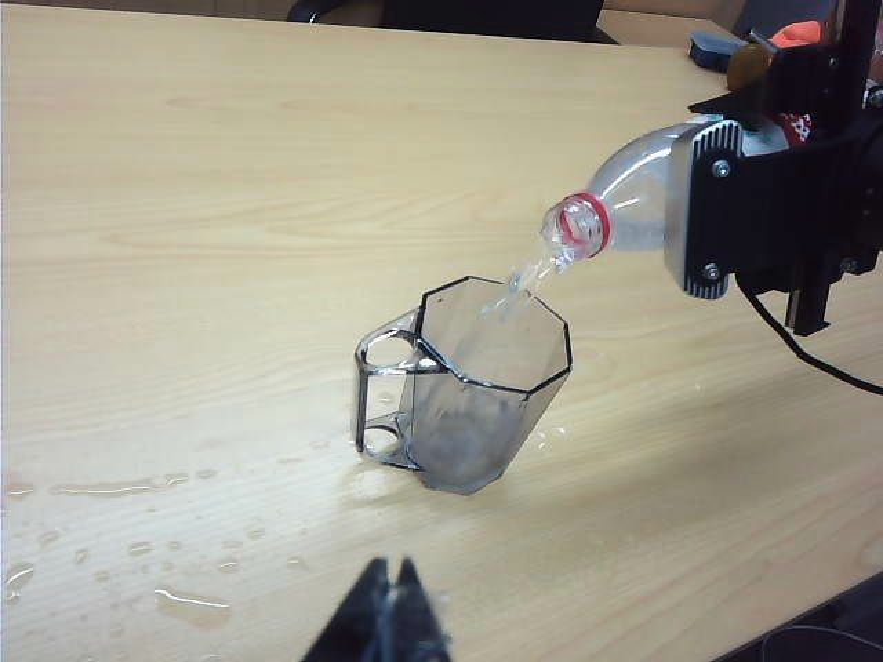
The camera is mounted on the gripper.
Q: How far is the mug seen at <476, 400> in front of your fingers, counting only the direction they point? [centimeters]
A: around 17.5cm
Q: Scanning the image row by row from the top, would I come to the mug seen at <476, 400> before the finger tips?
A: yes
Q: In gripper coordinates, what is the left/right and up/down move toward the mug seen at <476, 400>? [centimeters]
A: right by 1.8cm, down by 9.0cm
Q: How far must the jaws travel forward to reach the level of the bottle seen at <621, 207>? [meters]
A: around 0.235m
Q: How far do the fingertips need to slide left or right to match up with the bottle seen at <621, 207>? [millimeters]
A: right by 89mm
